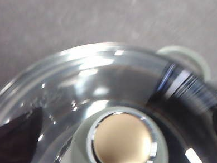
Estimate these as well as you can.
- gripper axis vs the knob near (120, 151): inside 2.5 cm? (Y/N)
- N
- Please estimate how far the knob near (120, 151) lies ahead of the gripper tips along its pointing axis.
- 2.1 cm
